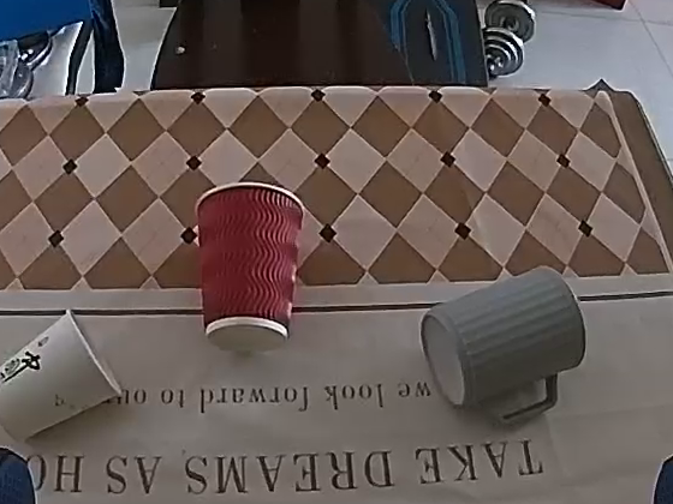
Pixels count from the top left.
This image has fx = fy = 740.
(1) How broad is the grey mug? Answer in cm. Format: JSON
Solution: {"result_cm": 12.1}
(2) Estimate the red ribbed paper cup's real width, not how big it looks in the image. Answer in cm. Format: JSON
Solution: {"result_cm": 7.8}
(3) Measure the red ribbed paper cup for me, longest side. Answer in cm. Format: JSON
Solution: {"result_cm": 12.7}
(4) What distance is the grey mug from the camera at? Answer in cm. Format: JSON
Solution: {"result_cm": 51.7}
